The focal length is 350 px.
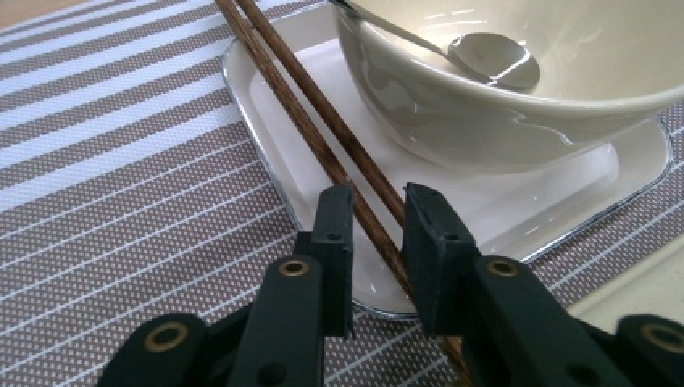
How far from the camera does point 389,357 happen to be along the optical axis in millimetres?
113

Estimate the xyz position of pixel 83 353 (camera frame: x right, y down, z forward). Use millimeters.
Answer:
(-84, 53, 113)

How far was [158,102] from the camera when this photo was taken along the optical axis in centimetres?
16.6

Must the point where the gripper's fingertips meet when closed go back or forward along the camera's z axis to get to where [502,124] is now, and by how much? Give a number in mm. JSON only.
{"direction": "back", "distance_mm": 25}

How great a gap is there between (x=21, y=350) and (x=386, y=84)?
0.144 metres

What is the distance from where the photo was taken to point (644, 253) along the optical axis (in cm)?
13.0

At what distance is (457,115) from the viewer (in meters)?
0.090

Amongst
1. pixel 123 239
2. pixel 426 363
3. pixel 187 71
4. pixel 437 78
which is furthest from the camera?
pixel 187 71

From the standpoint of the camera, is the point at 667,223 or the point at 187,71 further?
the point at 187,71

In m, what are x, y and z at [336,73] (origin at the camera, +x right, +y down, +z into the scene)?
(-0.002, -0.059, 0.174)

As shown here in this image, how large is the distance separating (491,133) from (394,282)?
0.060m

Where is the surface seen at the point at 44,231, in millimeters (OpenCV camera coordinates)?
(-115, 15, 134)

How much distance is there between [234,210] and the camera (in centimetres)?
13.9

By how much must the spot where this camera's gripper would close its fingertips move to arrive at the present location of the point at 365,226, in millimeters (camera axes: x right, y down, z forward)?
(-2, 5, 5)

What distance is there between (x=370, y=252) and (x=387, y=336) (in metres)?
0.028

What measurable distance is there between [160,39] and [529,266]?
8.27 inches

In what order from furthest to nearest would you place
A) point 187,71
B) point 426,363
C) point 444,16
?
1. point 187,71
2. point 444,16
3. point 426,363

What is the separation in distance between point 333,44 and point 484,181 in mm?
106

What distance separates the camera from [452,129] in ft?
0.318

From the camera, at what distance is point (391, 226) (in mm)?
127

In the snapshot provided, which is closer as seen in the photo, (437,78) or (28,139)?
(437,78)

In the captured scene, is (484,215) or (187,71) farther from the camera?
(187,71)

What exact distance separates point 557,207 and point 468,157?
56mm

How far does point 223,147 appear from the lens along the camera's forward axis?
6.05 inches

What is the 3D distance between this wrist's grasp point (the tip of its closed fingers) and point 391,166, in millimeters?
40

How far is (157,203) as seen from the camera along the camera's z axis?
0.459 ft

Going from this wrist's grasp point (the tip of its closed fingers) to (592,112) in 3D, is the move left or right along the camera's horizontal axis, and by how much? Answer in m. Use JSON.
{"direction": "right", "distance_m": 0.047}
